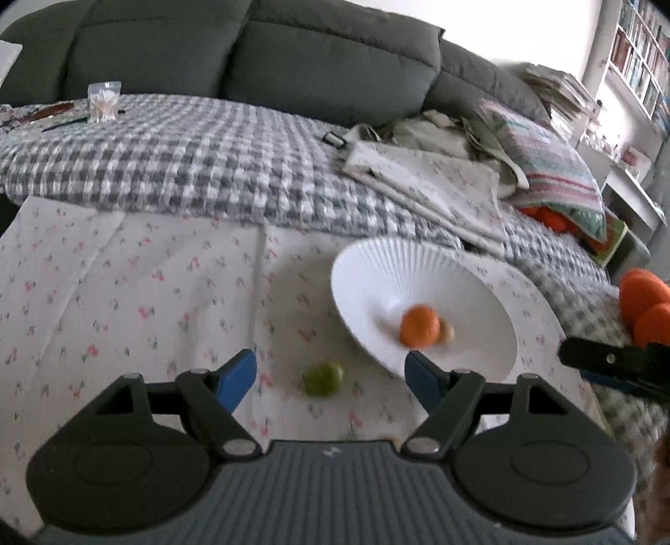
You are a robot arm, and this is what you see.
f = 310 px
Q1. which one is more distant the spot at pixel (460, 258) or the checked blanket near (189, 164)
Don't guess: give 'unknown' if it isn't shown.
A1. the spot at pixel (460, 258)

Q2. Can the camera see the green fruit right now?
A2. yes

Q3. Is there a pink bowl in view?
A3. no

Q4. does the small tan fruit exceed 490 millimetres in distance from the camera
Don't guess: give 'unknown' if it isn't shown.
A4. no

Q5. Out of the spot at pixel (437, 198) and the spot at pixel (247, 188), which is closer in?
A5. the spot at pixel (247, 188)

